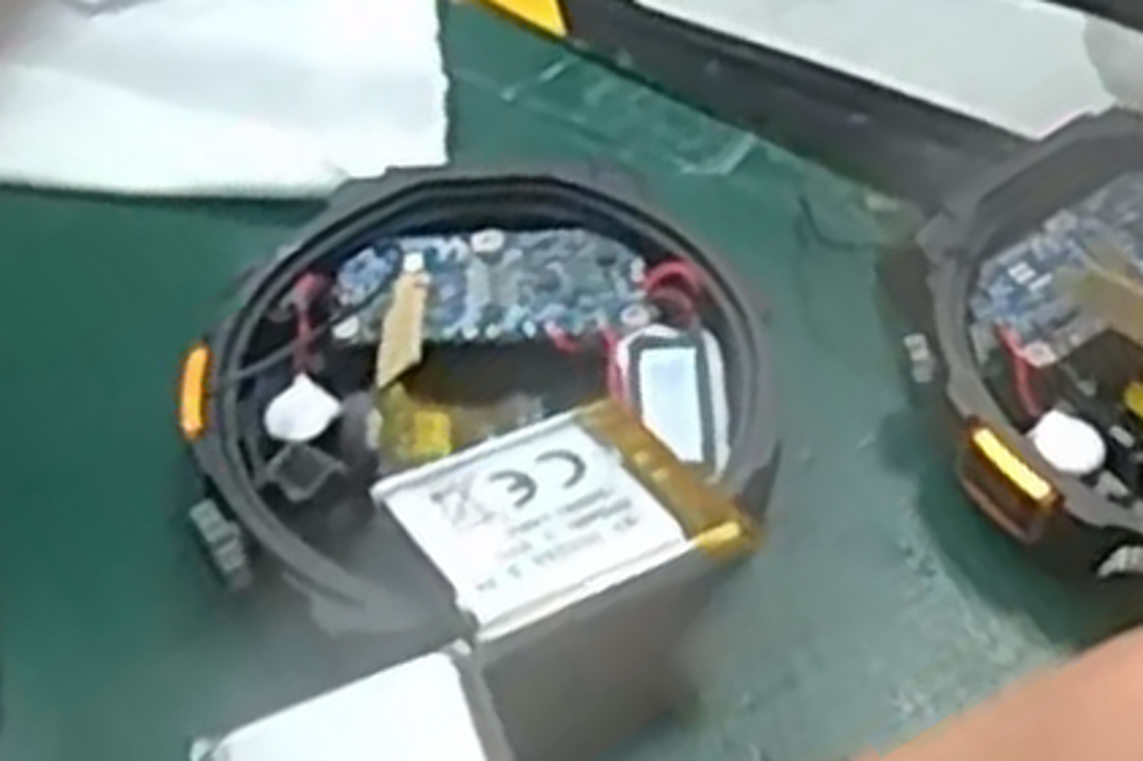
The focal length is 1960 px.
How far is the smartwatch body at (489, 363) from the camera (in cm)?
16.5
